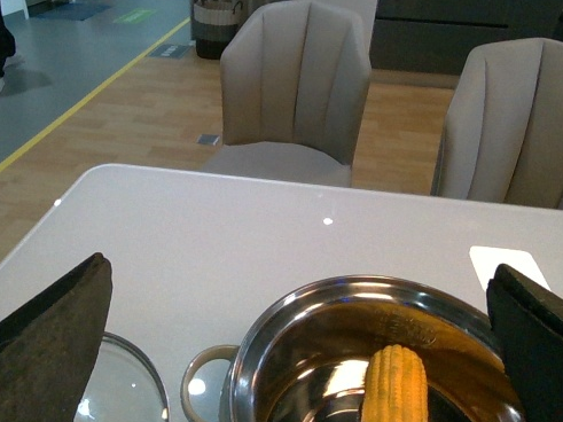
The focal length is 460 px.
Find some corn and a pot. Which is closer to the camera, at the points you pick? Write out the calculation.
Corn: pixel (396, 383), depth ≈ 33.4 cm
Pot: pixel (294, 383), depth ≈ 38.3 cm
Depths: 33.4 < 38.3
Closer to the camera: corn
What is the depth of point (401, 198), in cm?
78.3
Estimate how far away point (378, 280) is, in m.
0.396
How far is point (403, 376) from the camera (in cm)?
33.9
